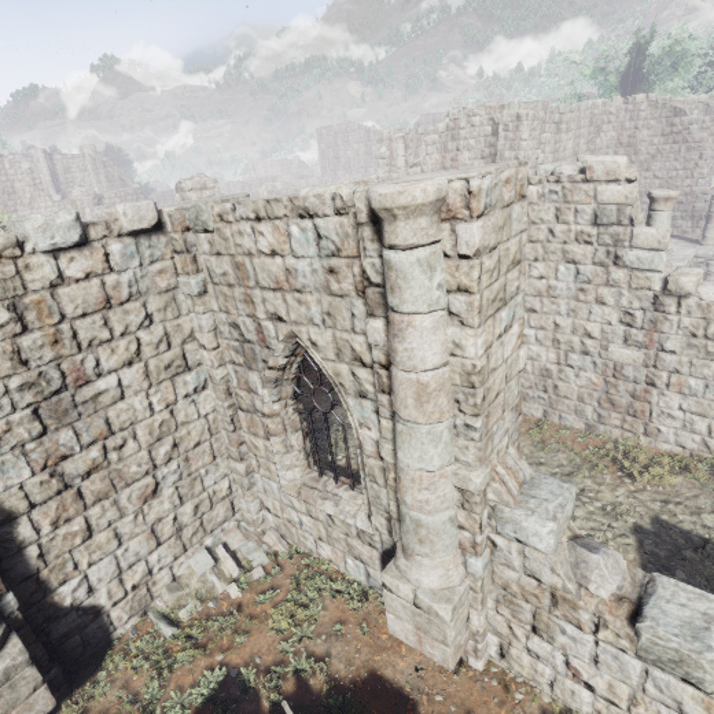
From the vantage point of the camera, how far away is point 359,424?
616cm

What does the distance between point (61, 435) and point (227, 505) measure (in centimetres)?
362

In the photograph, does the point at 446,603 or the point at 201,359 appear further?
the point at 201,359

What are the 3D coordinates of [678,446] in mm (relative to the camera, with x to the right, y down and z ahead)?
(6905, 1927, 9957)

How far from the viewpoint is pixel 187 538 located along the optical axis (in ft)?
26.4

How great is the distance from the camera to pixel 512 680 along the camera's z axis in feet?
20.3

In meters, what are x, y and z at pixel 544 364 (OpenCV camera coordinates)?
(4.60, 0.17, 11.19)

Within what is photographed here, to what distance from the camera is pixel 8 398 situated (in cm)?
543

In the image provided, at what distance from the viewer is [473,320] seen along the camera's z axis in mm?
4185

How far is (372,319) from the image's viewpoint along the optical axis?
4.93 metres

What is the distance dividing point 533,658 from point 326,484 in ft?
12.4

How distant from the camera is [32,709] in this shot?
5.61 metres

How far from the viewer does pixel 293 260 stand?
564 centimetres

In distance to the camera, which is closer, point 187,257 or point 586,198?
point 187,257

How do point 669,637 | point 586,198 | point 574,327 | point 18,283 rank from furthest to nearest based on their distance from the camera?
point 574,327, point 586,198, point 18,283, point 669,637

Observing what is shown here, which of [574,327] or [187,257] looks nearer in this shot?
[187,257]

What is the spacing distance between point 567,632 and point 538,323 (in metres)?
7.09

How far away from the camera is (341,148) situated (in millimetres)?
55973

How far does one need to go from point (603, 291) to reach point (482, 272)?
701 cm

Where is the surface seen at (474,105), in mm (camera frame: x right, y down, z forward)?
(5077, -11073, 19505)

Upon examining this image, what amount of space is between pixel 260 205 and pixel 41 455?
4.57m

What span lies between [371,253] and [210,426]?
16.7 feet

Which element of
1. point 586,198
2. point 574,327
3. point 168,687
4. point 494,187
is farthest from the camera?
point 574,327
